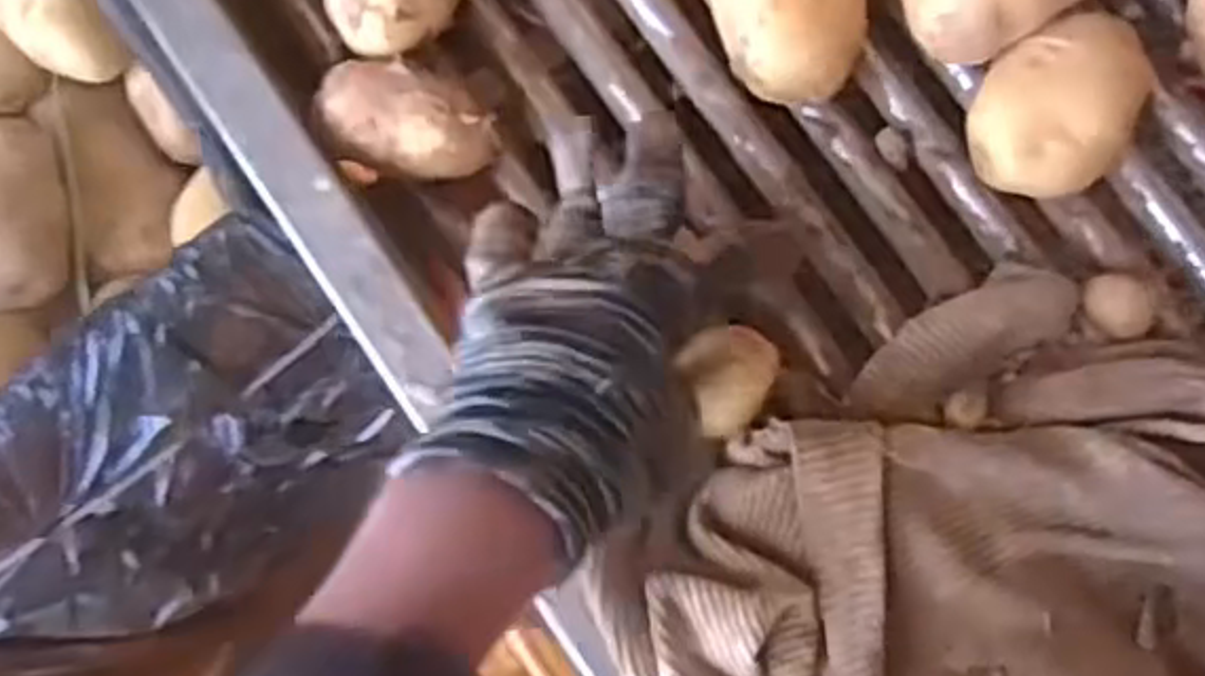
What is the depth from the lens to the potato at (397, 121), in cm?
52.3
